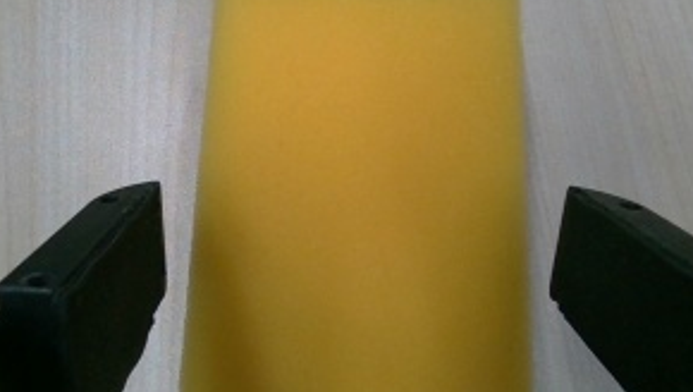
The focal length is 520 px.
Prompt: How far into the scene is the surface at x=173, y=168, counting from the camera?
Options: 26.1 centimetres | 7.7 centimetres | 14.1 centimetres
Response: 14.1 centimetres

Prompt: The surface at x=538, y=123 — depth?
Options: 6.9 centimetres | 3.2 centimetres | 31.8 centimetres | 14.8 centimetres
Response: 14.8 centimetres

Prompt: Tell me which of the surface at x=39, y=80 and the surface at x=366, y=350 is more distant from the lens.
Options: the surface at x=366, y=350 | the surface at x=39, y=80
Response: the surface at x=39, y=80

Prompt: Estimate depth: the surface at x=254, y=335.
Options: 4.9 centimetres | 9.3 centimetres
Response: 9.3 centimetres

Prompt: What is the direct line distance between the surface at x=366, y=350 and the surface at x=173, y=168?
Options: 7.4 centimetres | 4.1 centimetres
Response: 7.4 centimetres

